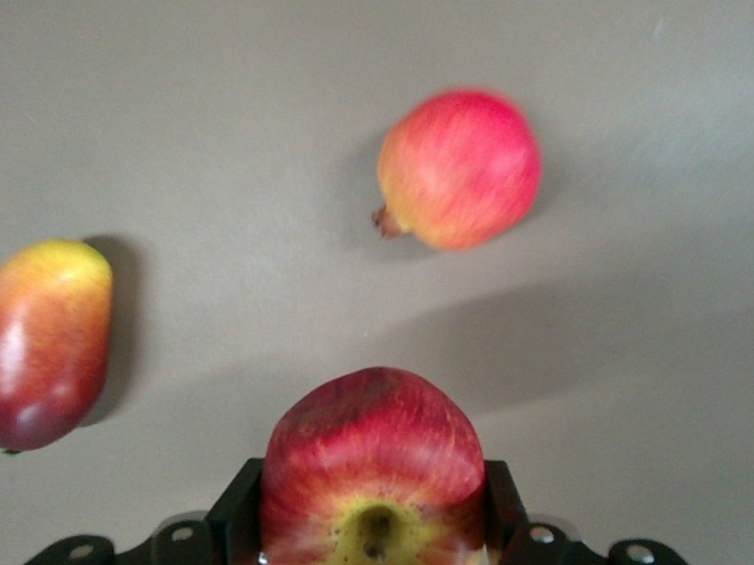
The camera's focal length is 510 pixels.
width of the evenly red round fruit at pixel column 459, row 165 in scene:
7.6 cm
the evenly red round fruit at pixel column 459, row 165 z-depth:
21.4 cm
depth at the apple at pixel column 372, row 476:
12.7 cm
